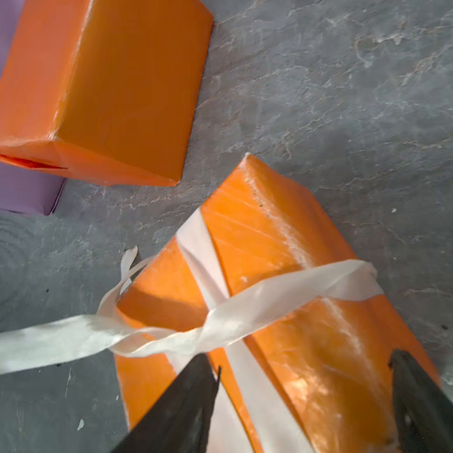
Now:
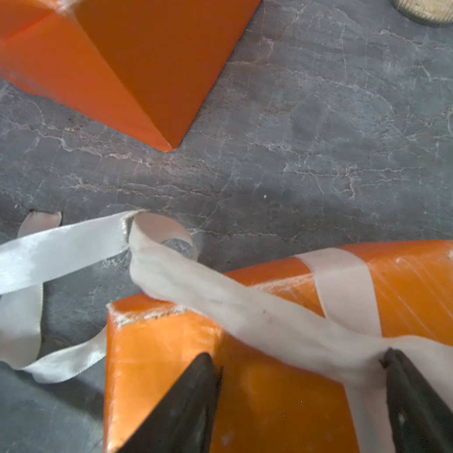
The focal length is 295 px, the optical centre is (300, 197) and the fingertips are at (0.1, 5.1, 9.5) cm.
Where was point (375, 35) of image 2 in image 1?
[285, 20]
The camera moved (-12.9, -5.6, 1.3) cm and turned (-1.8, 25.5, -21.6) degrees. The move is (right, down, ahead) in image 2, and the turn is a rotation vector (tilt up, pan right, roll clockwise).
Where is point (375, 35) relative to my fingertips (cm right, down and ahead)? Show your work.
Same point in image 1: (285, 20)
Lens distortion: small
Without the rotation = (285, 20) rotated by (1.8, -25.5, 21.6) degrees = (223, -25)
Parallax in x = 223 - 375 = -152 px
Pixels from centre = 223 - 300 = -77 px
Depth = (focal length * move right - pixels from centre * move ahead) / parallax = (295 * (-12.9) - (-77) * 1.3) / (-152) = (-3805.5 - (-100.1)) / (-152) = -3705.4 / (-152) = 24.4 cm
Right of the camera ≈ 6.3 cm
Down from the camera ≈ -12.5 cm
From the fingertips = (right, down, depth) - fingertips = (6.3, -12.5, 24.4) - (0.1, 5.1, 9.5) = (6.2, -17.6, 14.9) cm
Would the fingertips close on that exact spot? no
